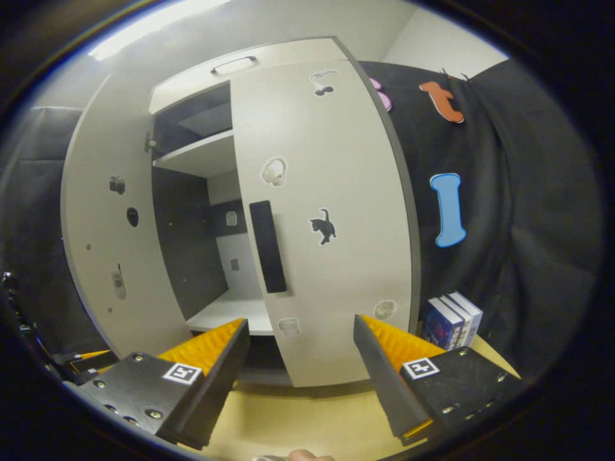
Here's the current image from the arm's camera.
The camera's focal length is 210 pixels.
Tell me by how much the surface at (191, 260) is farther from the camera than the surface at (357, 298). Around 222 mm deeper.
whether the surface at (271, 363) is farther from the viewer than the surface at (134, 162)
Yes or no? Yes.
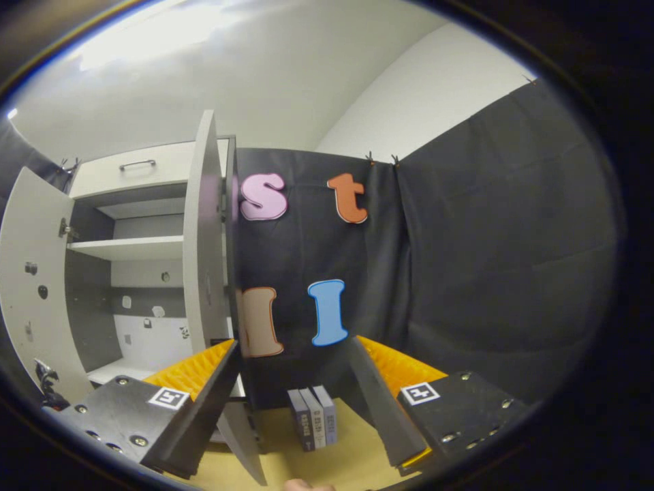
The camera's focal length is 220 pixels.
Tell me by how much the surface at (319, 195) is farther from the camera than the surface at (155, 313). Around 355 mm deeper.
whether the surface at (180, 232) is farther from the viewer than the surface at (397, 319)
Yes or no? No.
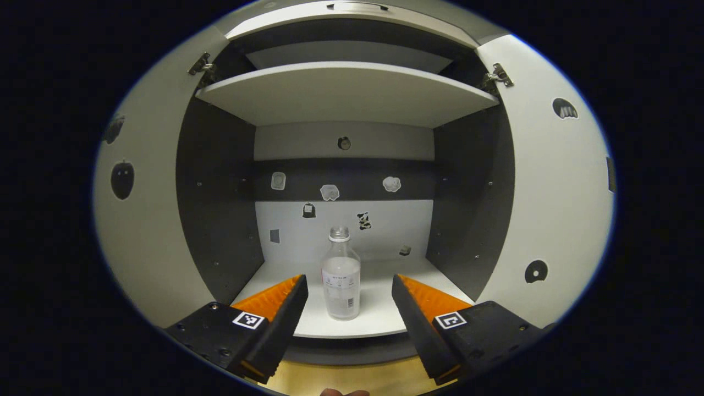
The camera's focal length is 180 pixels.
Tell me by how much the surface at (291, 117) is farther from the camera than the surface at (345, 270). Around 138 mm deeper.
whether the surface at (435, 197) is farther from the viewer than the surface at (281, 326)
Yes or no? Yes.
